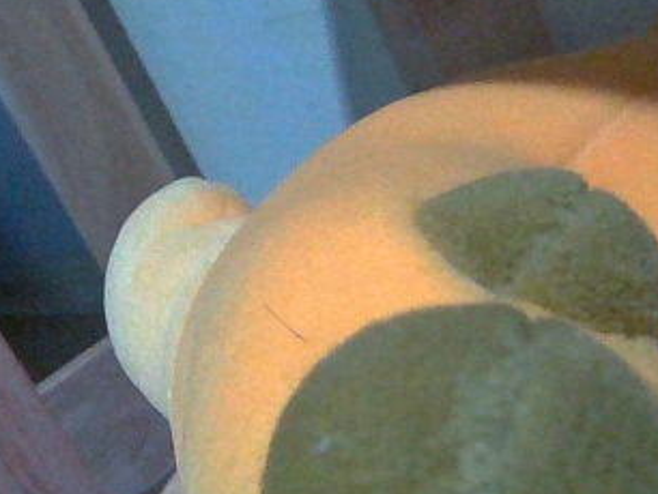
(1) what is distance between the plush animal at (x=551, y=391) and the spot at (x=317, y=16)
[mm] Return JSON.
Solution: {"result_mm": 387}
(2) Depth estimate for the plush animal at (x=551, y=391), please. [mm] Return JSON.
Solution: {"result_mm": 56}
(3) i need the depth for the spot at (x=418, y=254)
[mm] Return JSON.
Solution: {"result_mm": 70}
(4) What distance separates the spot at (x=31, y=473) from the camera, in mm? Return JSON.
Solution: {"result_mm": 191}
(5) How far does the camera sit from the spot at (x=29, y=127), in mm? Return JSON.
Solution: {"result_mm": 474}
(6) Tell me if the spot at (x=338, y=50) is nearer to the camera than 800 millimeters. Return JSON.
Solution: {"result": true}
(7) depth from camera for the spot at (x=484, y=323)
[mm] Return JSON.
Solution: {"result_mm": 60}
(8) For this image, determine the depth of the spot at (x=474, y=308). [mm] Return JSON.
Solution: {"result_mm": 62}
